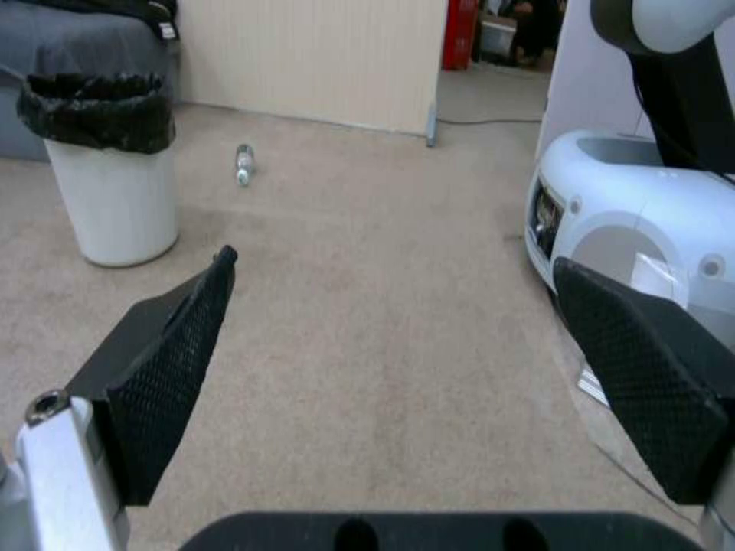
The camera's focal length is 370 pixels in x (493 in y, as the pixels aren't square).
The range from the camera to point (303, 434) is 20.1 in.
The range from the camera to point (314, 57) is 63.4 in.
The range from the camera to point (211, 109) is 67.2 in.
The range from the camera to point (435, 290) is 31.2 in.
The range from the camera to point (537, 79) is 134.1 in.
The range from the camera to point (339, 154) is 54.9 in.
